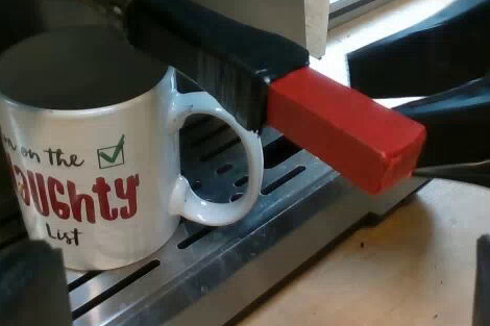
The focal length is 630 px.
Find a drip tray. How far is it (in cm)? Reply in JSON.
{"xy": [145, 315], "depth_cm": 29.5}
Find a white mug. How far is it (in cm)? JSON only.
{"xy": [92, 113], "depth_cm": 25.8}
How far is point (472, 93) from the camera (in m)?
0.241
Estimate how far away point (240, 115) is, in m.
0.204
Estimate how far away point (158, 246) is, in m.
0.323
